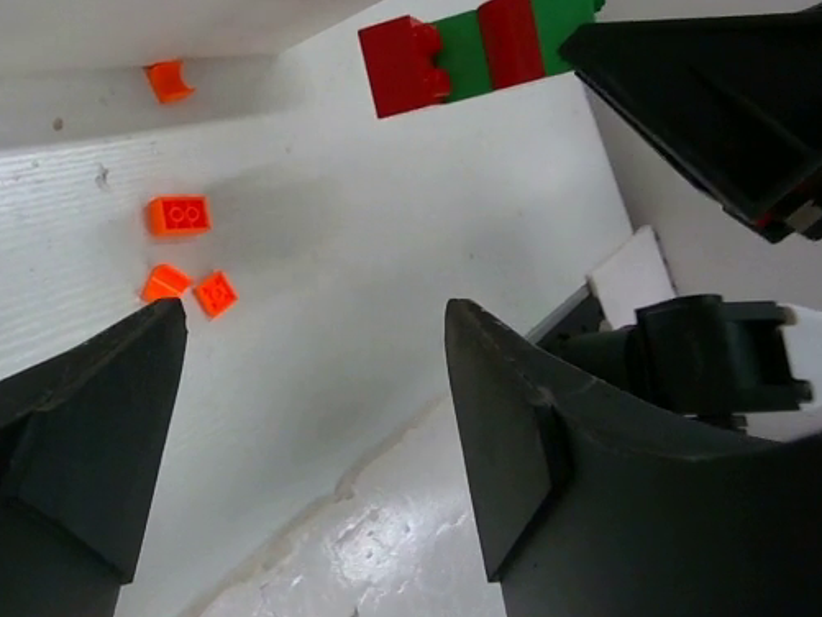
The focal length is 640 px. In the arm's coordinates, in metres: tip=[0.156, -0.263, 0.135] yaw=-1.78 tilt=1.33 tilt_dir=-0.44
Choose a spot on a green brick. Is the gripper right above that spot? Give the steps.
Green brick: pixel (463, 59)
Going straight down, the gripper lands at: (85, 376)
Error right in the image ~ 0.071 m
Error up in the image ~ 0.107 m
Image right, in the arm's axes = (cos(yaw), sin(yaw)) = (cos(-1.78), sin(-1.78)) = (-0.208, -0.978)
Image up, in the arm's axes = (-sin(yaw), cos(yaw)) = (0.978, -0.208)
Move = error right * image right + error up * image up = 0.071 * (-0.208, -0.978) + 0.107 * (0.978, -0.208) = (0.090, -0.092) m
Target = tip + move = (0.156, -0.263) + (0.090, -0.092) = (0.246, -0.355) m
Length of the move = sqrt(0.090**2 + (-0.092)**2) = 0.129 m
Lined up (within 0.02 m)? 0.129 >= 0.02, so no
